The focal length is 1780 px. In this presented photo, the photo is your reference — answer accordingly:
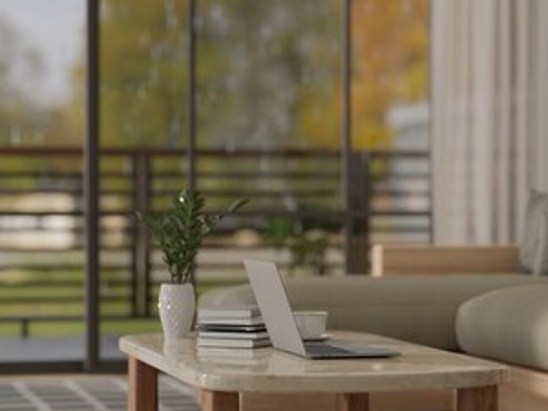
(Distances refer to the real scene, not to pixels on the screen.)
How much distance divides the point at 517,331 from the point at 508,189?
294cm

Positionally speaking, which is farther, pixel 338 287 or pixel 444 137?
pixel 444 137

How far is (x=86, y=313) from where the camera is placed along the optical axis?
7.84m

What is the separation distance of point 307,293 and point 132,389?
0.93 metres

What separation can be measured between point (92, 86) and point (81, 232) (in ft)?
6.89

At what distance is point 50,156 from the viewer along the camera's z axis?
950 centimetres

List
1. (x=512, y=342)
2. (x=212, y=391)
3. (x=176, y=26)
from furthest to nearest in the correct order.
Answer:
(x=176, y=26)
(x=512, y=342)
(x=212, y=391)

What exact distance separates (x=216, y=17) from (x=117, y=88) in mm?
639

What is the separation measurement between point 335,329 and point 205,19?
3835 mm

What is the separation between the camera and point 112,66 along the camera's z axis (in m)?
9.25

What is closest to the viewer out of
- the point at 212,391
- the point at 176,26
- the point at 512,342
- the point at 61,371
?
the point at 212,391

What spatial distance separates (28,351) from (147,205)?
1.00 m

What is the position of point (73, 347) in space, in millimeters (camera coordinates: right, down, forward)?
(-1055, 751, 9379)

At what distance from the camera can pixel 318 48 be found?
9415 mm

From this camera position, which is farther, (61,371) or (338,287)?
(61,371)

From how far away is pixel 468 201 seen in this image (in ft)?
26.6

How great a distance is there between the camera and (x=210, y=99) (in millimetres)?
9222

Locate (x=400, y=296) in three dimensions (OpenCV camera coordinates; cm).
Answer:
(42, 30, 592)

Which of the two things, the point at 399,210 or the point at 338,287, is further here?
the point at 399,210

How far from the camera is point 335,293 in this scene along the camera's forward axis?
5.89 metres

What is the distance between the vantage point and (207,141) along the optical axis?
9.16 m

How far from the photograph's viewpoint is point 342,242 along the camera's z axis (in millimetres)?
8475

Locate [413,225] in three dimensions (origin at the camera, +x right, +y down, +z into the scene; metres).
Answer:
(0.70, 0.10, 8.90)
